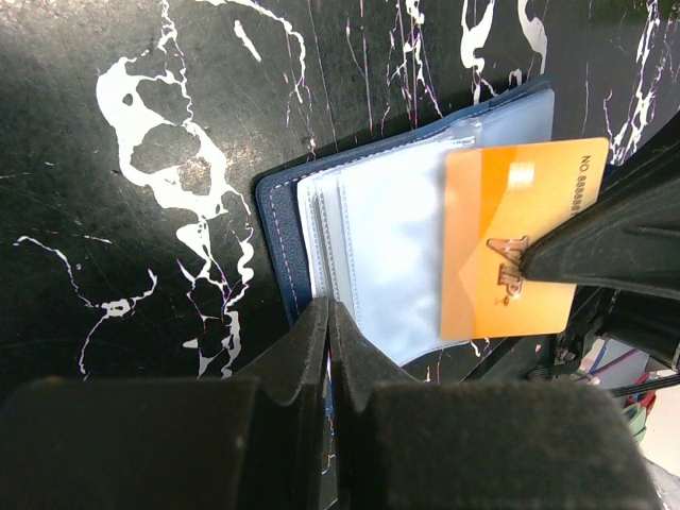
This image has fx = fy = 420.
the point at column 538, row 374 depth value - 0.33 m
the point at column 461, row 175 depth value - 0.15 m
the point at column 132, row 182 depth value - 0.10 m
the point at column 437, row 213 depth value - 0.15 m
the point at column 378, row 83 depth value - 0.14 m
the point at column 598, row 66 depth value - 0.23 m
